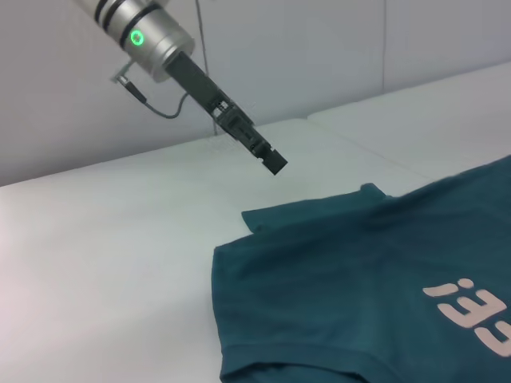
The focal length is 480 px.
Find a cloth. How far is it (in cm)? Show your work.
Pixel: (270, 219)
Opposite edges: (246, 223), (383, 192)
Apparent span = sqrt((383 - 246)^2 + (223 - 192)^2) = 140 px
Real span ≈ 18.8 cm
Distance = focal length * real span / apparent span = 480 * 18.8 / 140 = 64.5 cm
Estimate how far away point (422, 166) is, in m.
0.721
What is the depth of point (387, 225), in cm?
57.7
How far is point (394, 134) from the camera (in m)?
0.848
